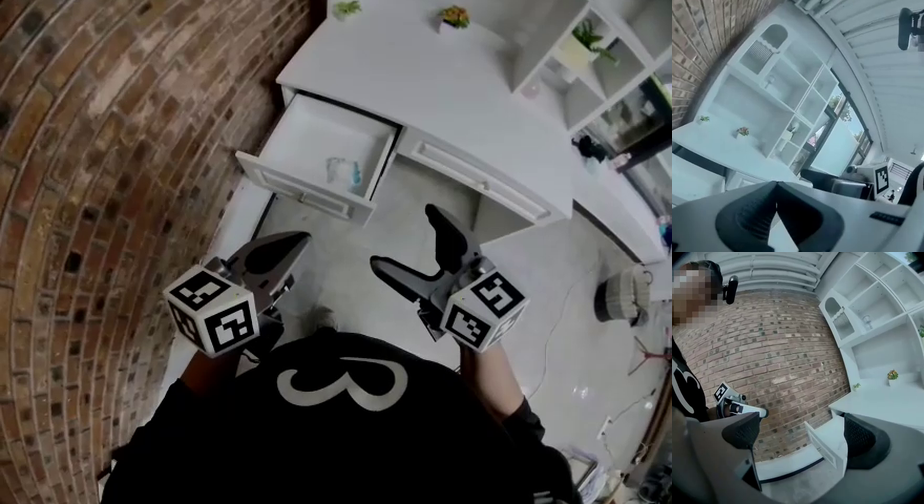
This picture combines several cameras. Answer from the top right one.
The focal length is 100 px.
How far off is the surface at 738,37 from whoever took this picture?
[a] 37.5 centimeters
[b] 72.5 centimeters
b
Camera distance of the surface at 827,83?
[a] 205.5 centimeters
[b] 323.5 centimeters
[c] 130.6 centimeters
c
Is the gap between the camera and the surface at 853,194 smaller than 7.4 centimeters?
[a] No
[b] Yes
a
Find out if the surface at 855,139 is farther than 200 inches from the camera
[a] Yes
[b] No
b
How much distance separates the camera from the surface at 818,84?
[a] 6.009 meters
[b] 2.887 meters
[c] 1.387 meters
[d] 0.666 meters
c
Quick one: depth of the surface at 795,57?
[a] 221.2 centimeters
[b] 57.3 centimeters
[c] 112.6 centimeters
c
